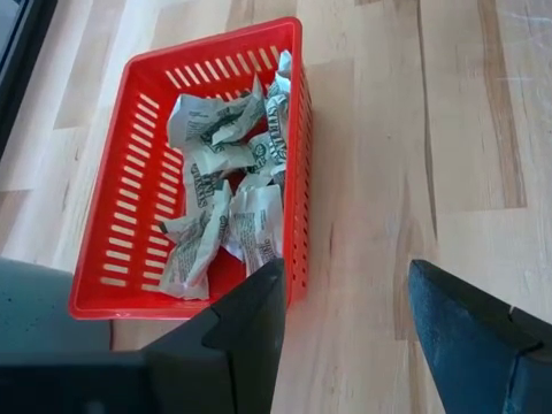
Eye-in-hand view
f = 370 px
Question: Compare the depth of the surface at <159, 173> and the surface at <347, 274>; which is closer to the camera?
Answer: The surface at <347, 274>, it seems.

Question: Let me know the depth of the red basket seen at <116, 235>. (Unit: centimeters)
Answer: 20.9 cm, roughly.

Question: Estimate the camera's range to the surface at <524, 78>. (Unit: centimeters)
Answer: The surface at <524, 78> sits about 19.0 cm away.

